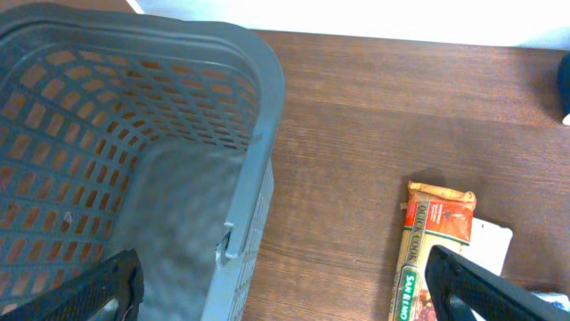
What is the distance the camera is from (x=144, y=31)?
0.245 metres

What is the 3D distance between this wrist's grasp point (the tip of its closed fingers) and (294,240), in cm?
37.0

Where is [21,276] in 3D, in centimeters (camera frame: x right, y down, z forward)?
(-30.4, 13.3, 33.0)

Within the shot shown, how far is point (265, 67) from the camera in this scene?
21.7 centimetres

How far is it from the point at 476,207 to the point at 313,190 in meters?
0.249

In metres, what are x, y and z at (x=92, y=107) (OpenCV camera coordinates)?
(-0.258, -0.071, 0.381)

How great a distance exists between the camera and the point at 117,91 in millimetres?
366

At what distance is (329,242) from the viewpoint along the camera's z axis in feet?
1.464

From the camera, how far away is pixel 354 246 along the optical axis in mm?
441

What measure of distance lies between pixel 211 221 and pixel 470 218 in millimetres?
372

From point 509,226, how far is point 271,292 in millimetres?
368

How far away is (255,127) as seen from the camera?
20.3 cm

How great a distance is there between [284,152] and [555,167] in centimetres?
42.3

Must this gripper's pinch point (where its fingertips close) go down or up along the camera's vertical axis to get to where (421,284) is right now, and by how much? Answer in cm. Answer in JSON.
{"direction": "down", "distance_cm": 13.0}

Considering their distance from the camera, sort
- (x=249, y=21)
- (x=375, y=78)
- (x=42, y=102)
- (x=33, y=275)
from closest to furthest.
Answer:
1. (x=42, y=102)
2. (x=33, y=275)
3. (x=375, y=78)
4. (x=249, y=21)

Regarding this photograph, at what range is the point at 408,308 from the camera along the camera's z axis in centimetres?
37.4

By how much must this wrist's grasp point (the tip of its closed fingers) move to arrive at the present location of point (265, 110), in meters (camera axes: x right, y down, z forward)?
(-0.013, -0.070, 0.110)

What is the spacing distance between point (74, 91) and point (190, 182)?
0.652 feet

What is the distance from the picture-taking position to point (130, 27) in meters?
0.247

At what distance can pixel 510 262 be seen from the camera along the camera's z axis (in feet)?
1.343

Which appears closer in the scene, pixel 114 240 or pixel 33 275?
pixel 33 275

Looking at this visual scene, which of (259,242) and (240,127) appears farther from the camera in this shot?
(259,242)

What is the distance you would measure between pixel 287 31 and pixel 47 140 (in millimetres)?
439

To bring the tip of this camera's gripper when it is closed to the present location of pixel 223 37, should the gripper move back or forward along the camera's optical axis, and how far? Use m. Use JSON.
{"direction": "forward", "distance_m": 0.136}

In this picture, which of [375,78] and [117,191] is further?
[375,78]

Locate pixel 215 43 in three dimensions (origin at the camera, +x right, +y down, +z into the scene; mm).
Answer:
(-57, -96, 236)

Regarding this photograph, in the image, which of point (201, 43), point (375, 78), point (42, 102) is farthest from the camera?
point (375, 78)
